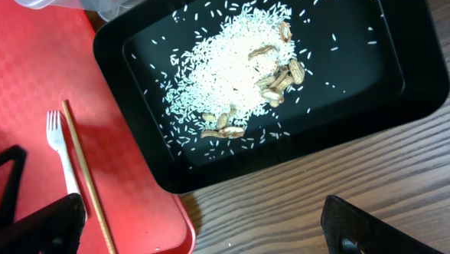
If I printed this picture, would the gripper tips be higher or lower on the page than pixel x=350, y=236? The gripper tips are higher in the picture.
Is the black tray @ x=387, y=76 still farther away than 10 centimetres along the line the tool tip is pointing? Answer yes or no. yes
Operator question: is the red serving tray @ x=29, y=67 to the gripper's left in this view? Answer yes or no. yes
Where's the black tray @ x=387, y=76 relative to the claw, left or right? Right, that's it.
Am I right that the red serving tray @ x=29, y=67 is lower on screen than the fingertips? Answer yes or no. No.
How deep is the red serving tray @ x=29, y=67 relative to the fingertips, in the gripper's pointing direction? That'd be 0.233 metres.
